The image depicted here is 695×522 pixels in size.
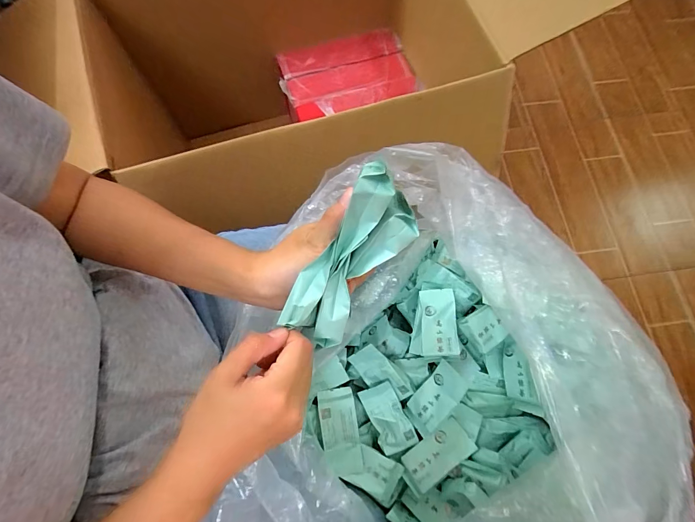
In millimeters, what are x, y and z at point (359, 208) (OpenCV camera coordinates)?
(8, -35, 224)

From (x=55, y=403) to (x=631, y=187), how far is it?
1.573 metres

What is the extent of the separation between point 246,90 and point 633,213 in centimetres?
132.8

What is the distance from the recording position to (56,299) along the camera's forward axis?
22.8cm

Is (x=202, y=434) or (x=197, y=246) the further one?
(x=197, y=246)

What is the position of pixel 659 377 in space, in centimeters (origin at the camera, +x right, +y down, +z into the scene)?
(25.2, 9.4, 27.0)

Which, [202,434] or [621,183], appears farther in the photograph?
[621,183]

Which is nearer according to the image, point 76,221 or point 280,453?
point 76,221

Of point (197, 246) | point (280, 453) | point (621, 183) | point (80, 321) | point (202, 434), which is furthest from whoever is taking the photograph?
point (621, 183)

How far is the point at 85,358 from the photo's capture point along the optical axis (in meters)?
0.241

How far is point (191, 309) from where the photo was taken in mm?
420

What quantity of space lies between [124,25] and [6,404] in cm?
89.3

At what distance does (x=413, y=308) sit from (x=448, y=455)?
0.231 m

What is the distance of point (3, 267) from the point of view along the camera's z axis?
7.85 inches

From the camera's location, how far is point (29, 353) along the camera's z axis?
20.3 cm

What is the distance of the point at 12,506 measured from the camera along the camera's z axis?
0.191 m

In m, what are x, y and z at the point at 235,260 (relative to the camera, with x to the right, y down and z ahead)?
(-0.095, -0.001, 0.283)

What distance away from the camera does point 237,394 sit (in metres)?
0.223

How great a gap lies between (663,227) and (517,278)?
119.7cm

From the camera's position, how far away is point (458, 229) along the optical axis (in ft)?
1.505

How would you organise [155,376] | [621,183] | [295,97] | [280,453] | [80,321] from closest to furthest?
[80,321], [155,376], [280,453], [295,97], [621,183]

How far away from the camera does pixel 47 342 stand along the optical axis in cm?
21.6

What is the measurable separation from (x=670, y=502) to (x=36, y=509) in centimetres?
42.4
